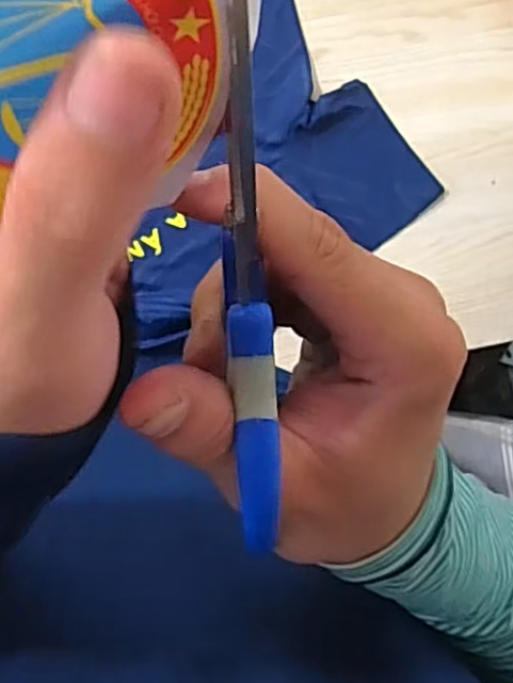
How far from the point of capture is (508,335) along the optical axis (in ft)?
2.526

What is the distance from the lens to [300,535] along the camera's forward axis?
208 mm

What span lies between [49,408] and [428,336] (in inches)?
3.75

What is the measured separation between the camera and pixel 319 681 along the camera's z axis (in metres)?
0.277

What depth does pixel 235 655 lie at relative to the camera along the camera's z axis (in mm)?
288

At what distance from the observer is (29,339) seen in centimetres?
11.4

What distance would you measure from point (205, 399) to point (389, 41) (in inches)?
26.79

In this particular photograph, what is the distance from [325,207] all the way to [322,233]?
1.862 ft

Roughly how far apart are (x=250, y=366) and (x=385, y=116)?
0.630 metres

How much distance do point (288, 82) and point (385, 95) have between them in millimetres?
114

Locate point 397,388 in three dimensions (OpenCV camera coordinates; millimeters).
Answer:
(36, 11, 184)

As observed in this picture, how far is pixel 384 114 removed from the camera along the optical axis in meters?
0.724

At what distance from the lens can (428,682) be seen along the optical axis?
0.923 feet

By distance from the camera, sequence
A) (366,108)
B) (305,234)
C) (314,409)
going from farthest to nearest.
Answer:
(366,108), (314,409), (305,234)

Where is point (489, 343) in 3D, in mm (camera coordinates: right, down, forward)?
(251, -4, 770)

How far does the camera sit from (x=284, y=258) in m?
0.167

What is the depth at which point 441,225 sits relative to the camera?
74.5 centimetres

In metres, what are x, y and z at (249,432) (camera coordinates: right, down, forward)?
(-0.002, 0.020, 0.168)

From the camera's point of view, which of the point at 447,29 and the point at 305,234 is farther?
the point at 447,29

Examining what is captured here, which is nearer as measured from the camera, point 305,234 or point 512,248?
point 305,234

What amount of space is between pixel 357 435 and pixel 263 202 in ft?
0.226

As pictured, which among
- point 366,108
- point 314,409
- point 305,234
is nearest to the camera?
point 305,234

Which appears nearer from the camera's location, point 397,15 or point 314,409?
point 314,409
